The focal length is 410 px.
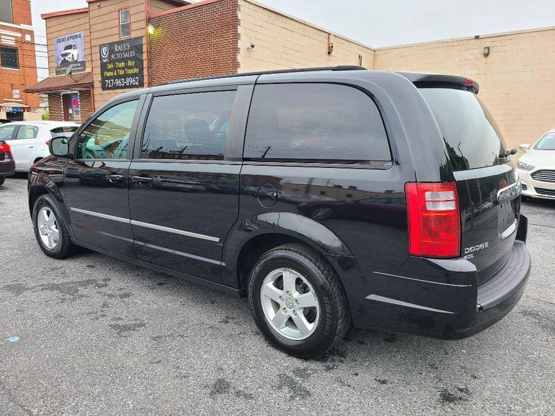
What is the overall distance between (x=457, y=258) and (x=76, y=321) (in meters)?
2.74

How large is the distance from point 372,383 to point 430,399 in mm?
319

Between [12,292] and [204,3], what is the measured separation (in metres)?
11.4

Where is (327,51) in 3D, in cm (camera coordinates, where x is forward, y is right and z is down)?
(1546, 189, -588)

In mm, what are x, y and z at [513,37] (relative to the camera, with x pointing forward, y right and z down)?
(14258, 8155, -5901)

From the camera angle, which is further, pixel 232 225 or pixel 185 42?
pixel 185 42

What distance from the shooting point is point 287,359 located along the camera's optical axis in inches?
105

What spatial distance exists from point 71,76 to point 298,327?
61.1ft

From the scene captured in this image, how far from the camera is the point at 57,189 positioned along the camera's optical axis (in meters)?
4.36

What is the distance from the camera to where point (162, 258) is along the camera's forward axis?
341 cm

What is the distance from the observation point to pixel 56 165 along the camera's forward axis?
14.4 feet

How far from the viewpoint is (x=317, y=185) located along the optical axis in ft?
7.92

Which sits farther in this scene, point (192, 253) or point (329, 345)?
point (192, 253)

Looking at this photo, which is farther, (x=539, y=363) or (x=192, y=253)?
(x=192, y=253)

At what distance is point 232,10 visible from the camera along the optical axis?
12055mm

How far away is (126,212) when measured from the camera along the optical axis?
142 inches

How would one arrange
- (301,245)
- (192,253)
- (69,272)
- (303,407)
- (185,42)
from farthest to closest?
(185,42) > (69,272) > (192,253) > (301,245) > (303,407)

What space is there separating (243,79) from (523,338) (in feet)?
8.96

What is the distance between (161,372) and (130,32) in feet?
50.8

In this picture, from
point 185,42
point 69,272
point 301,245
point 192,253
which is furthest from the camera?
point 185,42

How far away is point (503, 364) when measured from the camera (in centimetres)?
261

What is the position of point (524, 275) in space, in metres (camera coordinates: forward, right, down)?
(2.63, 1.58, 0.43)

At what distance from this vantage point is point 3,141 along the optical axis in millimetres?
10398
